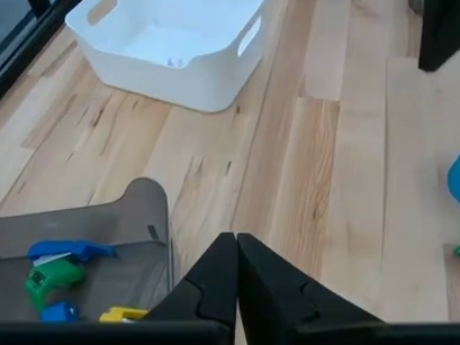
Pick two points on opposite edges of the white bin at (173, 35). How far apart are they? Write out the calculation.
Physical size ~ 19.8 cm
Edges: (80, 45), (262, 45)
Size in pixels = 262 - 80 = 182 px
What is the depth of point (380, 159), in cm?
33.1
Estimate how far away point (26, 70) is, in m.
0.486
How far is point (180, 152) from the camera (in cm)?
36.7
